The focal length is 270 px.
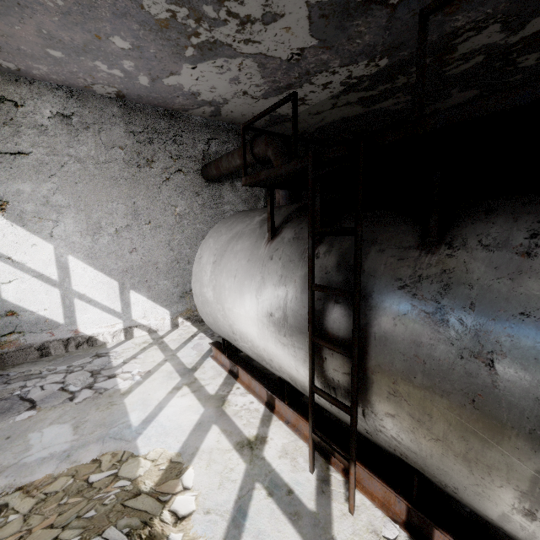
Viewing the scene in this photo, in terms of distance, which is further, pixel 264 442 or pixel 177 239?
pixel 177 239

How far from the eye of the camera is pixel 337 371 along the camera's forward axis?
297 cm

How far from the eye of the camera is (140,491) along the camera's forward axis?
10.8 ft

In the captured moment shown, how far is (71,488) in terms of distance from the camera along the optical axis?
3439 millimetres

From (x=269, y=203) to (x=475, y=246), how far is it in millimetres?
2825

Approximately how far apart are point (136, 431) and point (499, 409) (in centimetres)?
486

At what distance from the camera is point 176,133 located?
848 centimetres

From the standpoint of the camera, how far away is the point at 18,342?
680 cm

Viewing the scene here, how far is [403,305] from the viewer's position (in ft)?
7.77

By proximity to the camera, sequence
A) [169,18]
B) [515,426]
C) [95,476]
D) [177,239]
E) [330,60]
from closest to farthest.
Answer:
1. [515,426]
2. [95,476]
3. [169,18]
4. [330,60]
5. [177,239]

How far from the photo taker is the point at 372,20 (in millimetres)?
4895

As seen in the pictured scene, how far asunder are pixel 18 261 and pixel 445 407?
890 centimetres

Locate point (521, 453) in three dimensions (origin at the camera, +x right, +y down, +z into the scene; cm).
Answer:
(162, 118, 174)

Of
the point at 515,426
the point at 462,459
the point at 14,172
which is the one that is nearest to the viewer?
the point at 515,426

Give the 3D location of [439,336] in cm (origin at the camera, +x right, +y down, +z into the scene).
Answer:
(132, 52, 211)

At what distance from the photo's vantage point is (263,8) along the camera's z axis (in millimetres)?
4574

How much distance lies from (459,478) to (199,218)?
8758mm

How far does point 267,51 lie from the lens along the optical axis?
5.69 m

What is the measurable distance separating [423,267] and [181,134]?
8.61m

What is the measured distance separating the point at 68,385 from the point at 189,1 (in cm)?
752

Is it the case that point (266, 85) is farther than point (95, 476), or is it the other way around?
point (266, 85)

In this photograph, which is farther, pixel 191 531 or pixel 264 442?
pixel 264 442

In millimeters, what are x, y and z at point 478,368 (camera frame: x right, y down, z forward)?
(1462, 688, 1890)
